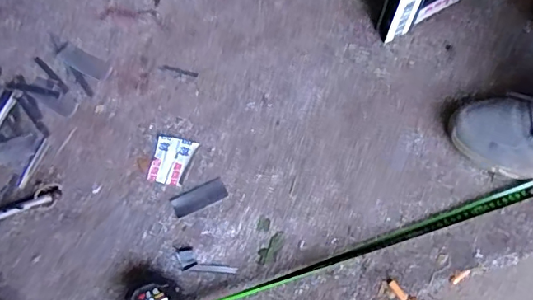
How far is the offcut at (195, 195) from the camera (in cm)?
69.4
